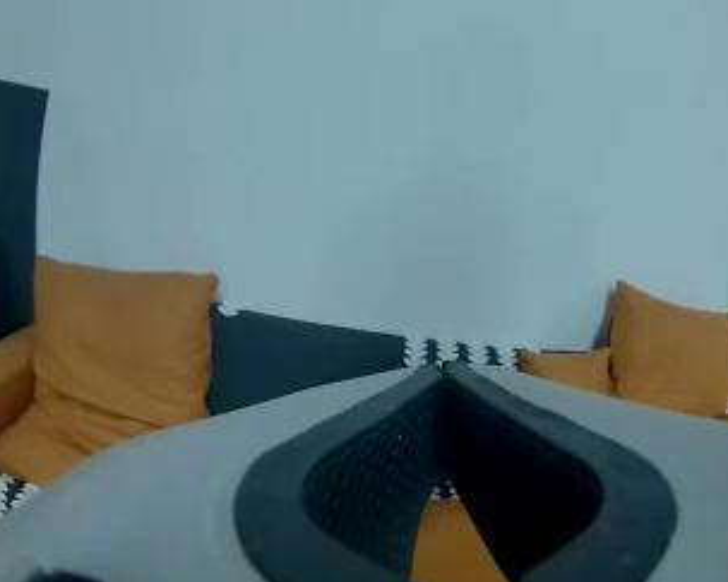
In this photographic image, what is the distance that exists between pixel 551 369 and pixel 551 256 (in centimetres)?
22.9

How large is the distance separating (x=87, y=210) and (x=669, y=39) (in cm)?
137.8

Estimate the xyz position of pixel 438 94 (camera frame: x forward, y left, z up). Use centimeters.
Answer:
(59.7, -13.3, 36.1)

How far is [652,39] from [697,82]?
0.166 meters

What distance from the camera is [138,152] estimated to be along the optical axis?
26.63 inches

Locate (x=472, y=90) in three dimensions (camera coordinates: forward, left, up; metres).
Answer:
(0.589, -0.199, 0.373)

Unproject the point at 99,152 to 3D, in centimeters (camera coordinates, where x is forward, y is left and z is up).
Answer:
(68.3, 58.5, 26.0)

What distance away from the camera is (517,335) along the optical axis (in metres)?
0.760

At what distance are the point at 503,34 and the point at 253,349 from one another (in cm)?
78.8

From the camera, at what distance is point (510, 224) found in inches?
26.63

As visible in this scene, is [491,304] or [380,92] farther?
[491,304]

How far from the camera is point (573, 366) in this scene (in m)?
0.651

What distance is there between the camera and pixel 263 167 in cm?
66.8

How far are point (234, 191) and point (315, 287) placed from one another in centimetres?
24.8

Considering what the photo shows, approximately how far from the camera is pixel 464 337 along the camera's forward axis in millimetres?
766

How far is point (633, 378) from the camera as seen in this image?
641mm

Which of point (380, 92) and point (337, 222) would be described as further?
point (337, 222)

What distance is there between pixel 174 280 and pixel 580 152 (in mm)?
840

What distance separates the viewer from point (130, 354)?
0.634 meters

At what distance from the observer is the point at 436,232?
2.263 feet
